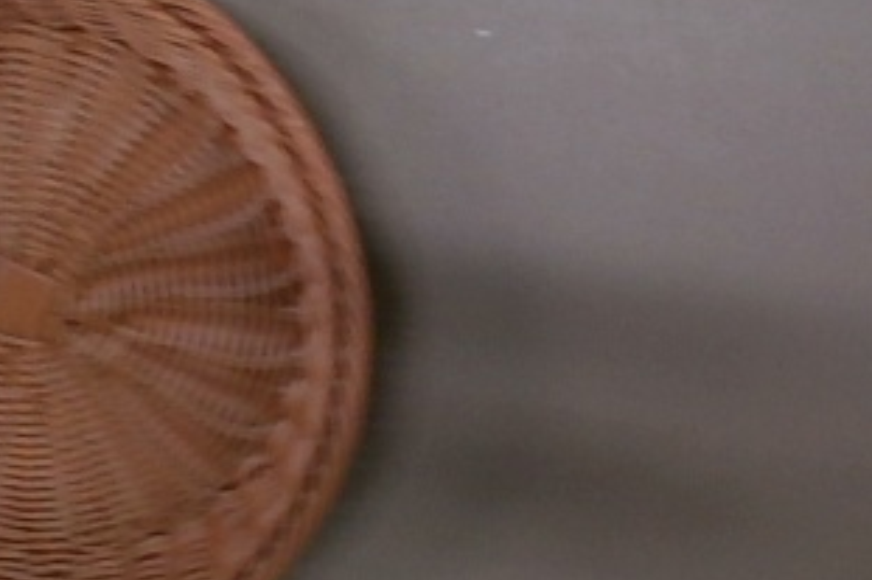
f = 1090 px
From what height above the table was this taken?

43.9 cm

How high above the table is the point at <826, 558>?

0.0 cm

